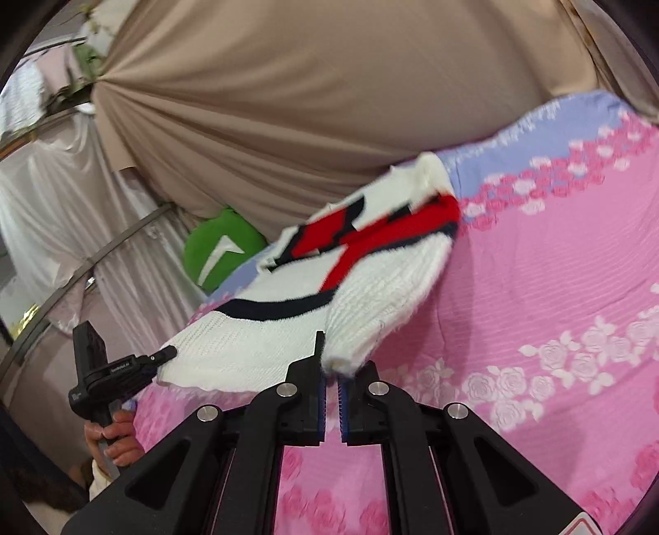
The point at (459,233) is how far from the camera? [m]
0.303 metres
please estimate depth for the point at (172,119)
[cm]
61.3 centimetres
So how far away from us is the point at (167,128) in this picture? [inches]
24.9 inches
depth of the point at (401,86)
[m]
0.442 metres
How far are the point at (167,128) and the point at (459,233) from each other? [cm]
91.4 centimetres
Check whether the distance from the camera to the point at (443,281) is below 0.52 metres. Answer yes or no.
Yes
